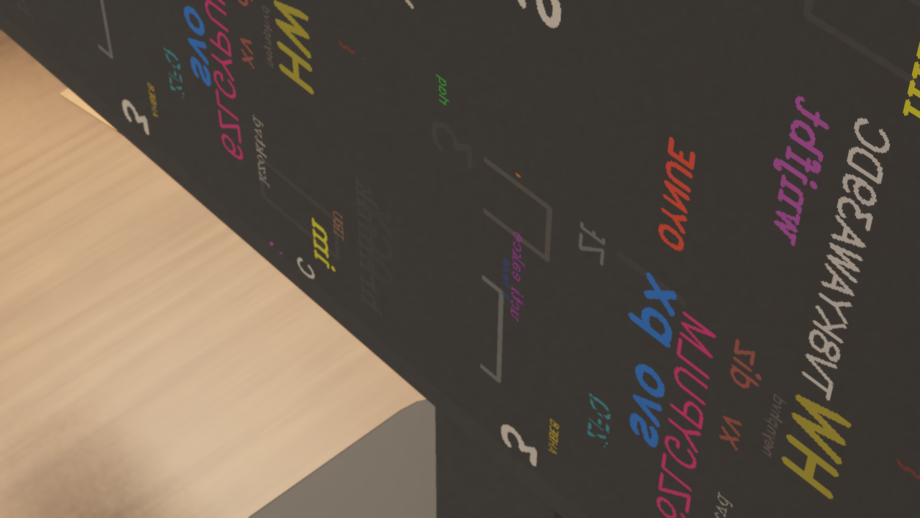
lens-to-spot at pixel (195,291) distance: 81.5 cm
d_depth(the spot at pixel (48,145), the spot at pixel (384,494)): 14.8 cm
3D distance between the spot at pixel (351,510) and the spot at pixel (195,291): 14.4 cm
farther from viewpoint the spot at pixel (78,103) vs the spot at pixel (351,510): The spot at pixel (78,103)
